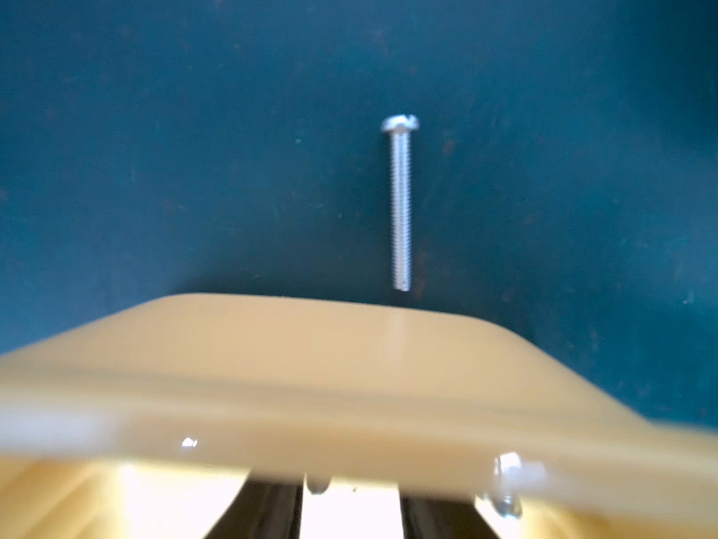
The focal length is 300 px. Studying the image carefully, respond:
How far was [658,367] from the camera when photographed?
0.297 feet

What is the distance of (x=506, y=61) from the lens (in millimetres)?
73

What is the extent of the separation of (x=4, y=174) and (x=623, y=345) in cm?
18.0

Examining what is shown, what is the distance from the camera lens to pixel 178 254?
85 mm

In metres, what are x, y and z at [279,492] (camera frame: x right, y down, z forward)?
(-0.018, 0.047, 0.069)

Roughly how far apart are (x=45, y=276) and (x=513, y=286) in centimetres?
13.6

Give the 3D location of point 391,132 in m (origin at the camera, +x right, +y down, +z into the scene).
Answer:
(0.008, -0.033, 0.077)

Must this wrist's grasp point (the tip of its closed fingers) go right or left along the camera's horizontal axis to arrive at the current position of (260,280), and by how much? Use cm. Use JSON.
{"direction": "left", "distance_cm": 2.7}

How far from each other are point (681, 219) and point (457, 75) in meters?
0.069

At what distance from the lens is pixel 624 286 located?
0.280 feet

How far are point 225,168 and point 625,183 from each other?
10.5 cm

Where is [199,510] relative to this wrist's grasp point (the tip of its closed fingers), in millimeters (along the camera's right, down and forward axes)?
(-52, 29, 7)

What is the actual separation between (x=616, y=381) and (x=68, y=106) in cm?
16.9

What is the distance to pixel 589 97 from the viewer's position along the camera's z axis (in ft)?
0.246

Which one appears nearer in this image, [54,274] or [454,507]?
[454,507]

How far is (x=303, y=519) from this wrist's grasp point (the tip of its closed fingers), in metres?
0.036

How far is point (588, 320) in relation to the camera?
8.8cm

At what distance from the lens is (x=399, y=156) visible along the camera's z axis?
0.078 m

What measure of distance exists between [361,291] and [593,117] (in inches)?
2.85

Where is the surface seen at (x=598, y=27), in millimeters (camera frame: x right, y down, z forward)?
(57, -54, 72)

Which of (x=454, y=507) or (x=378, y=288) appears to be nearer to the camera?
(x=454, y=507)

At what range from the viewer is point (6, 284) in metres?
0.087

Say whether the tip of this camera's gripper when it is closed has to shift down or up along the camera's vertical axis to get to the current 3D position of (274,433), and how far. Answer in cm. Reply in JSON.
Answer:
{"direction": "up", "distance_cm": 2.0}

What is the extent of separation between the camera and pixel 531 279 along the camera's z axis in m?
0.085
